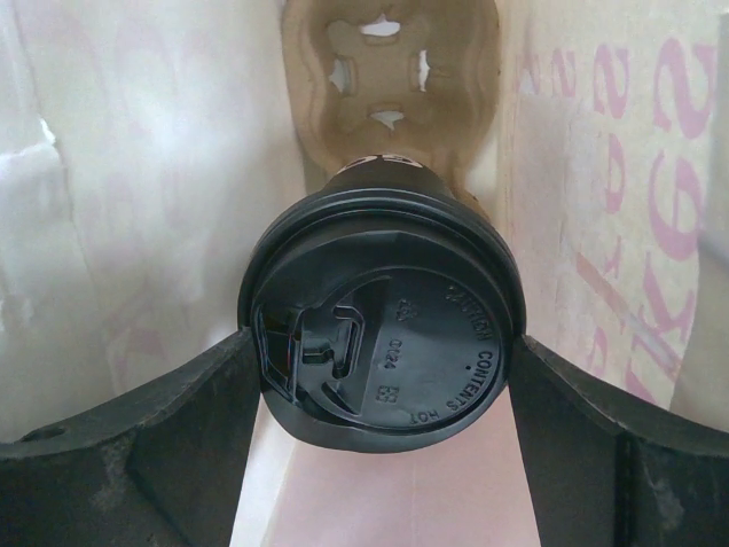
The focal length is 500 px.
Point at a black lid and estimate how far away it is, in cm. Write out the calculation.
Position in the image: (382, 295)
Edges: (266, 397), (496, 233)
Size in pixels = sqrt((496 - 266)^2 + (397 - 233)^2) = 282 px
Physical size ≈ 8.0 cm
Distance from the camera = focal length * physical size / size in pixels = 500 * 8.0 / 282 = 14.2 cm
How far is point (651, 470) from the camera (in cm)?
6.6
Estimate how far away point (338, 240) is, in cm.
12.6
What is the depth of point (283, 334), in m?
0.136
